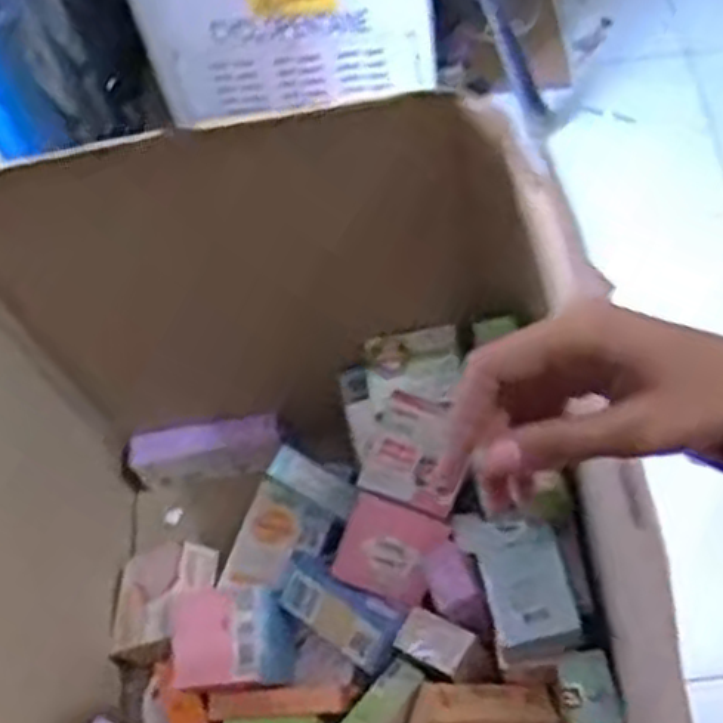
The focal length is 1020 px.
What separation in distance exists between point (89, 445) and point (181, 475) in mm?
73

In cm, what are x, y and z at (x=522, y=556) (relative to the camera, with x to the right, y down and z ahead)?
(9.3, 11.2, 57.2)

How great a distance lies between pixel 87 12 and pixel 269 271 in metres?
1.309

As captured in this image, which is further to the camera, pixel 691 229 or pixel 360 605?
pixel 691 229

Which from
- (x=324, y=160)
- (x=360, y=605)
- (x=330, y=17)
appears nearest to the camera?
(x=324, y=160)

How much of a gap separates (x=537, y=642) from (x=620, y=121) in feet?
4.432

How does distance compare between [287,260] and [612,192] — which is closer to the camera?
[287,260]

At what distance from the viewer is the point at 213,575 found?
705 mm

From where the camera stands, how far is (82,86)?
169.6 cm

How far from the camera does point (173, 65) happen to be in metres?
1.687

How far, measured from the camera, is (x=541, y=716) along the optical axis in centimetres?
57.4

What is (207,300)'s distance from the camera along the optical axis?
2.245ft

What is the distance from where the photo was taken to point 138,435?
77.1cm

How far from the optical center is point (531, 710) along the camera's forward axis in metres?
0.577

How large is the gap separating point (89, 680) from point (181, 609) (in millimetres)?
78

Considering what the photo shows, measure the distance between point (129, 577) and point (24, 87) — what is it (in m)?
0.940

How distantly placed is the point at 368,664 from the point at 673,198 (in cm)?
129.5

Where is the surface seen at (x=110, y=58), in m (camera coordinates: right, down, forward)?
(-0.422, -0.510, 1.869)

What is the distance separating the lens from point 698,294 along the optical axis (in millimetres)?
1742

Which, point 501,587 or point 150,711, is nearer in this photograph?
point 501,587

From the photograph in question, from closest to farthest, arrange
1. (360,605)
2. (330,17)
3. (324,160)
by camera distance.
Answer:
(324,160), (360,605), (330,17)

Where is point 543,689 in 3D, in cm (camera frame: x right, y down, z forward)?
(10.9, 19.7, 58.8)

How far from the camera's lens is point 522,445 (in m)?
0.336
